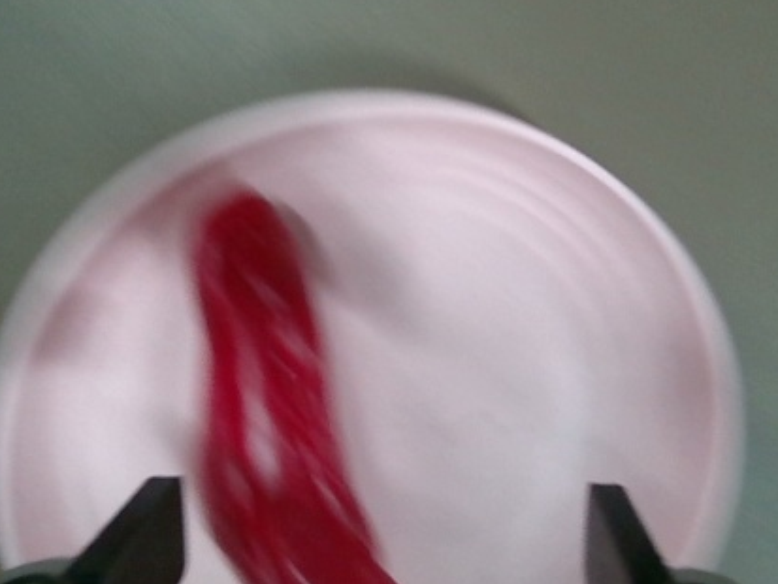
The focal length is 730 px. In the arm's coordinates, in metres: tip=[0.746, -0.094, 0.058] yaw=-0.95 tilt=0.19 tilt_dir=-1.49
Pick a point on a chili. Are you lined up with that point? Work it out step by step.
Chili: at (285, 454)
Where the gripper would land: (369, 440)
Error right in the picture ≈ -0.022 m
Error up in the picture ≈ 0.007 m
Picture right, in the arm's axes = (cos(yaw), sin(yaw)) = (cos(-0.95), sin(-0.95)) = (0.582, -0.813)
Picture up, in the arm's axes = (-sin(yaw), cos(yaw)) = (0.813, 0.582)
Move = error right × picture right + error up × picture up = -0.022 × (0.582, -0.813) + 0.007 × (0.813, 0.582) = (-0.007, 0.022) m
New position = tip + move = (0.746, -0.094) + (-0.007, 0.022) = (0.739, -0.072) m
Length of the move = √((-0.007)² + 0.022²) = 0.023 m
Lined up (within 0.02 m)? 0.023 ≥ 0.02, so no
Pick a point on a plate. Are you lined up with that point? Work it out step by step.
Plate: at (537, 356)
Where the gripper would land: (369, 440)
Error right in the picture ≈ 0.049 m
Error up in the picture ≈ 0.022 m
Picture right, in the arm's axes = (cos(yaw), sin(yaw)) = (cos(-0.95), sin(-0.95)) = (0.582, -0.813)
Picture up, in the arm's axes = (-sin(yaw), cos(yaw)) = (0.813, 0.582)
Move = error right × picture right + error up × picture up = 0.049 × (0.582, -0.813) + 0.022 × (0.813, 0.582) = (0.046, -0.027) m
New position = tip + move = (0.746, -0.094) + (0.046, -0.027) = (0.792, -0.121) m
Length of the move = √(0.046² + (-0.027)²) = 0.053 m
Lined up (within 0.02 m)? 0.053 ≥ 0.02, so no
